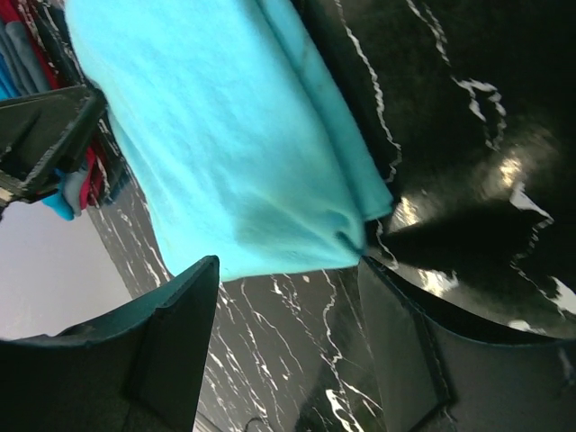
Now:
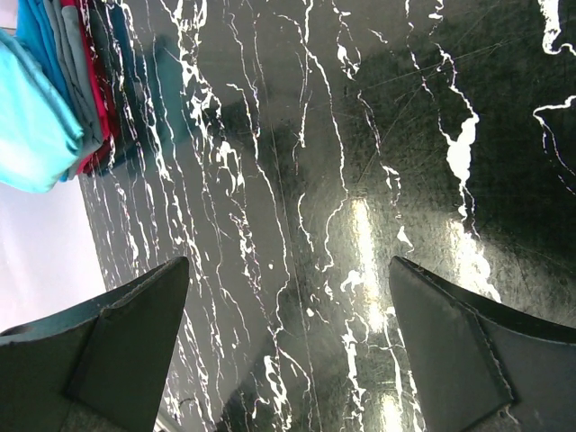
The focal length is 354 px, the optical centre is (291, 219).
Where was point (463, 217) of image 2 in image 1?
out of view
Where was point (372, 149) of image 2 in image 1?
[431, 59]
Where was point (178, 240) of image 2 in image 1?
hidden
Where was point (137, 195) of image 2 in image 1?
[139, 218]
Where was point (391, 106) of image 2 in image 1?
out of view
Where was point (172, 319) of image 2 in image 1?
on the gripper
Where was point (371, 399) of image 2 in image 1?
out of view
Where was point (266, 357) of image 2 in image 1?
[328, 391]
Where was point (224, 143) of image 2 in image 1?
hidden
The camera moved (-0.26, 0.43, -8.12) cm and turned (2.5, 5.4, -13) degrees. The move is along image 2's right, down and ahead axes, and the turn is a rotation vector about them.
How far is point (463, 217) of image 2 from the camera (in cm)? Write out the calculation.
Same point in image 1: out of view, so can't triangulate
Estimated depth ≈ 16.3 cm
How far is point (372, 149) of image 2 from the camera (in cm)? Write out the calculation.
Same point in image 1: (431, 59)
Lens distortion: small
Without the rotation = (431, 59) rotated by (-2.5, -5.4, 13) degrees = (421, 112)
Shift in x = 421 - 372 = 49 px
Pixels from centre = 421 - 291 = 130 px
Depth = (focal length · move right - pixels from centre · move ahead) / shift = (354 · (-0.26) - 130 · (-8.12)) / 49 = (-92.04 - (-1055.6)) / 49 = 963.56 / 49 = 19.7 cm
